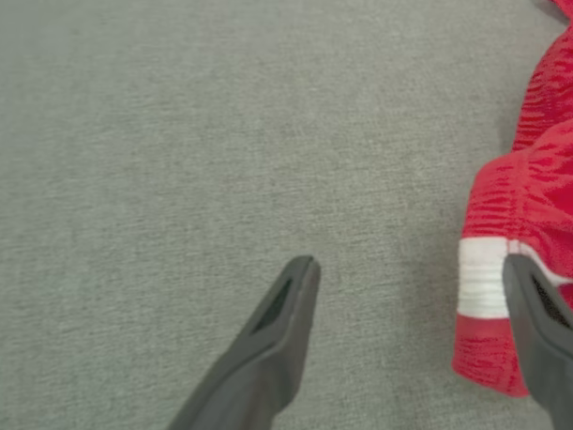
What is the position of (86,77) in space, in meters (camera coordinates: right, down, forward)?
(-0.095, -0.068, 0.248)

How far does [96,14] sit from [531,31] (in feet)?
0.822

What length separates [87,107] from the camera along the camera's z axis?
235mm

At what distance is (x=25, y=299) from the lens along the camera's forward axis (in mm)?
181

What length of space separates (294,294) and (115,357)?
9.7 centimetres

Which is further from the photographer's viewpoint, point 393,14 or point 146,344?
point 393,14

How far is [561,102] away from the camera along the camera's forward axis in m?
0.156

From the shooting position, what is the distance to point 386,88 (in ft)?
0.717

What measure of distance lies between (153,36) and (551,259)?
0.767ft

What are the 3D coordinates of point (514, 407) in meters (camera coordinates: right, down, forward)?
(0.073, 0.064, 0.139)

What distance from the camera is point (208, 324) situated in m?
0.168

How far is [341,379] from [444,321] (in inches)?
1.59

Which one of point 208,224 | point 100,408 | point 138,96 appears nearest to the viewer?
point 100,408

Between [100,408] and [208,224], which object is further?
[208,224]

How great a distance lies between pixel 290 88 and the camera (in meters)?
0.226

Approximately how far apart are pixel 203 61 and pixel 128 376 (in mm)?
154

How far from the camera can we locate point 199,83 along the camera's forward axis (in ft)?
0.773

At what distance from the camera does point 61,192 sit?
0.206 meters

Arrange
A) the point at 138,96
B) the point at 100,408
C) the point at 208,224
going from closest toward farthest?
the point at 100,408, the point at 208,224, the point at 138,96

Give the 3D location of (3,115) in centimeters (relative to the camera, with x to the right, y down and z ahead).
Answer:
(-12.7, -4.6, 23.9)

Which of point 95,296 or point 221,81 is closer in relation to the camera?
point 95,296

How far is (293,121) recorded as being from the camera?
213 mm

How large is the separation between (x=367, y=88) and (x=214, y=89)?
0.073 m
